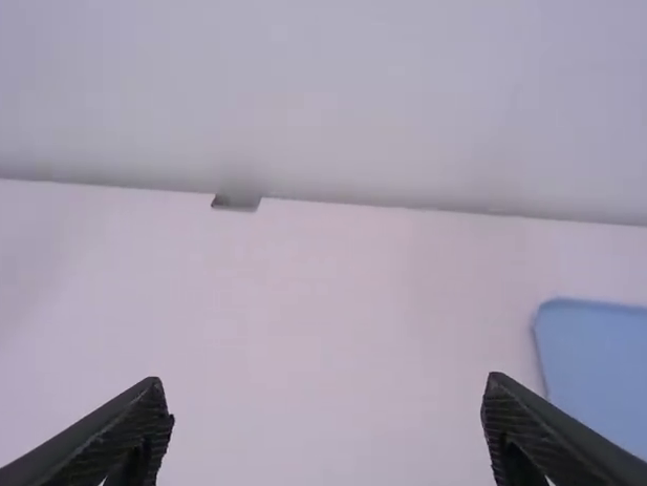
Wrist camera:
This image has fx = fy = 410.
Question: Which sits further from the lens, point (197, 258) or point (286, 325)?
A) point (286, 325)
B) point (197, 258)
Answer: B)

Question: Please tell me the depth of point (560, 278) as seen from the camera.
A) 0.83 m
B) 0.46 m
Answer: B)

Question: what is distance of point (611, 106) to the camera
A) 0.78 m
B) 0.44 m
Answer: B)

Question: Camera distance of point (228, 357)?
A) 0.40 m
B) 0.68 m
C) 1.17 m
Answer: A)

